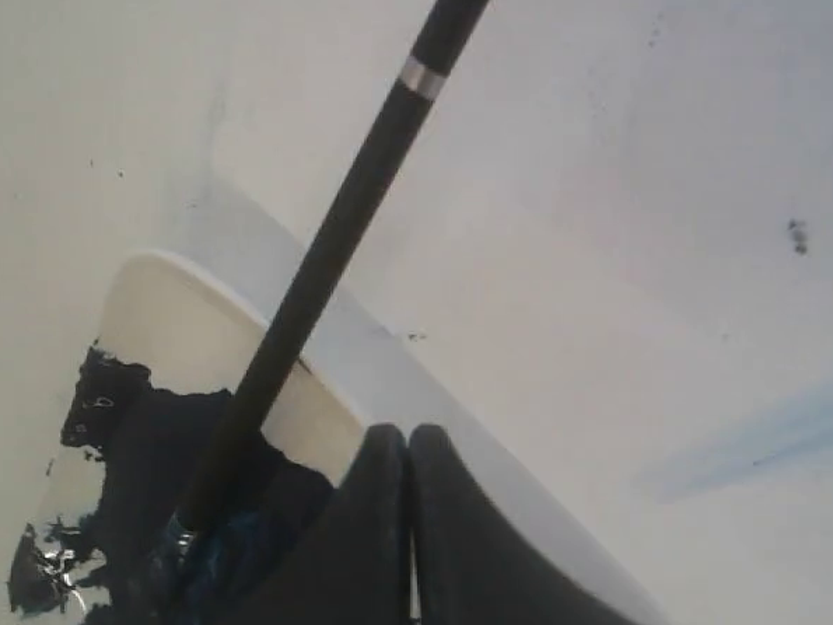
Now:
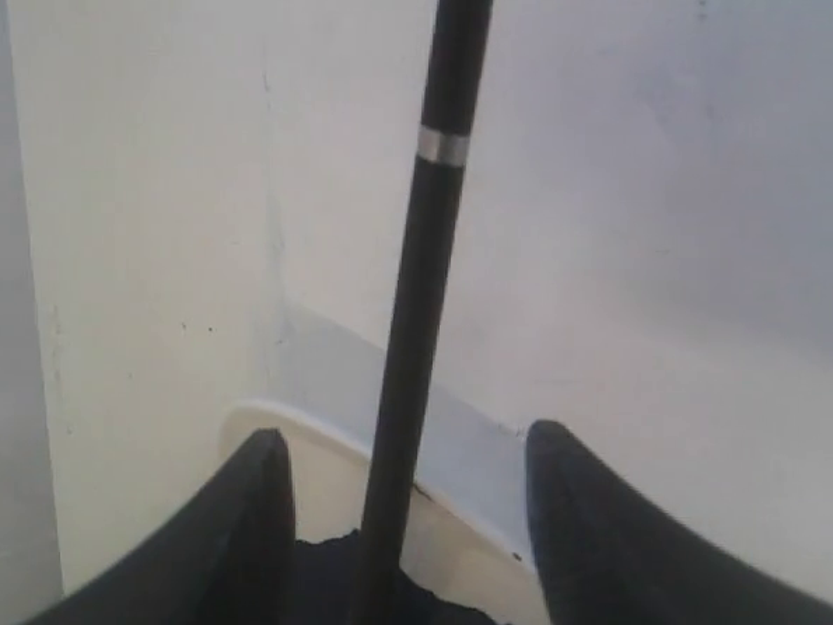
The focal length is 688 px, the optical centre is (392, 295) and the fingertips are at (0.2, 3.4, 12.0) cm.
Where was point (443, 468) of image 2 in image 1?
[326, 350]
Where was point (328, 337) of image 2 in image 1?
[247, 213]
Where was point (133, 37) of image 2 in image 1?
out of view
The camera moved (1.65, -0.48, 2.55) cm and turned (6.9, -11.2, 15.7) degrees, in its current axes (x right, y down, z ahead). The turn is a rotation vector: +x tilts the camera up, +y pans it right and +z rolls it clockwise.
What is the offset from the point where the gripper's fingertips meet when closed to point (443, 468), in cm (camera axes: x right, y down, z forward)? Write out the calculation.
Match in image 1: (326, 350)
Lens distortion: small
Corrected for the turn = (326, 350) rotated by (-6.9, 11.2, -15.7) degrees = (489, 432)
Shift in x = 489 - 443 = 46 px
Pixels from centre = 489 - 392 = 97 px
Depth = (focal length * move right - pixels from centre * move ahead) / shift = (688 * 1.65 - 97 * 2.55) / 46 = (1135.2 - 247.35) / 46 = 887.85 / 46 = 19.3 cm
Right of the camera = (x - centre x) * depth / focal length = (443 - 392) * 19.3 / 688 = 1.4 cm
Down from the camera = (y - centre y) * depth / focal length = (468 - 295) * 19.3 / 688 = 4.9 cm
Offset = (right, down, depth) - fingertips = (1.4, 4.9, 19.3) - (0.2, 3.4, 12.0) = (1.2, 1.5, 7.3) cm
If I closed now, would that point be between the fingertips? no
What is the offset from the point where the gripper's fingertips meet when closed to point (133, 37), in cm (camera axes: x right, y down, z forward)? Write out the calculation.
Match in image 1: out of view, so can't triangulate
Depth: about 28.6 cm
Right of the camera = (x - centre x) * depth / focal length = (133 - 392) * 28.6 / 688 = -10.8 cm
Down from the camera = (y - centre y) * depth / focal length = (37 - 295) * 28.6 / 688 = -10.7 cm
Offset = (right, down, depth) - fingertips = (-10.8, -10.7, 28.6) - (0.2, 3.4, 12.0) = (-11.0, -14.1, 16.6) cm
If I closed now, would that point be between the fingertips? no
